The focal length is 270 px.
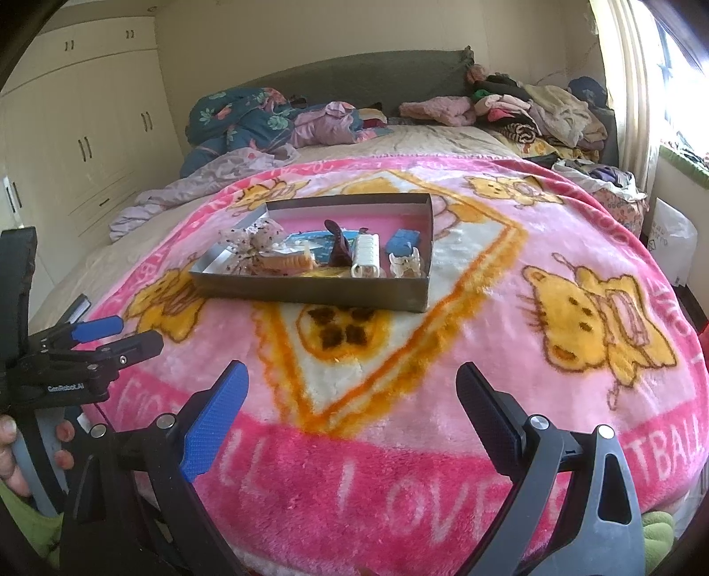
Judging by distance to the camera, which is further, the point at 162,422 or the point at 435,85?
the point at 435,85

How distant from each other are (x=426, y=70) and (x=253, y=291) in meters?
2.09

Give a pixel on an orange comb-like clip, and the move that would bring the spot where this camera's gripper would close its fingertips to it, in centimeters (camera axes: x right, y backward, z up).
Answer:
(286, 262), offset (-7.7, -18.1, 6.9)

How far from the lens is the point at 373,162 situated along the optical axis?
732 mm

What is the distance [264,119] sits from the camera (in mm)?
1160

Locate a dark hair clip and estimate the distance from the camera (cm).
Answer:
(339, 248), 31.2 cm

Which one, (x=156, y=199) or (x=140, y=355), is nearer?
(x=140, y=355)

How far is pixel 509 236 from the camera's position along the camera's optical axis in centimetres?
33.9

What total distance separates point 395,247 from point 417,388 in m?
0.16

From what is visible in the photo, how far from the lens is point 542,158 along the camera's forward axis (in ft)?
3.75

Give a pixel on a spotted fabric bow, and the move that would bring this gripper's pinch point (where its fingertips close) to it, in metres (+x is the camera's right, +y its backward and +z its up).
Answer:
(251, 242), offset (-0.135, -0.211, 0.102)

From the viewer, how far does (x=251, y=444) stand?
0.18 meters

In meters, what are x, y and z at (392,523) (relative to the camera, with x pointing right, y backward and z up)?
(0.026, -0.127, -0.150)

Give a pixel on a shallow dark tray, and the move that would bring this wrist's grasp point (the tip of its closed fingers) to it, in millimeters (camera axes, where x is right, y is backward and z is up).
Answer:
(310, 290), offset (-43, -146, 37)

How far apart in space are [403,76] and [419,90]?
16.0 cm

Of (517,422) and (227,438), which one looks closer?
(517,422)

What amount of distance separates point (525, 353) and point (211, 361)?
30.3 centimetres

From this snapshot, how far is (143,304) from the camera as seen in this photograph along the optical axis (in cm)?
34.0

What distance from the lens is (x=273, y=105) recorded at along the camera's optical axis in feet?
3.96

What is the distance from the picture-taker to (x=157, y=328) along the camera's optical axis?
11.71 inches

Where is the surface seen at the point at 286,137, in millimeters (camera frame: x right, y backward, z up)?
(-342, -1220, 798)
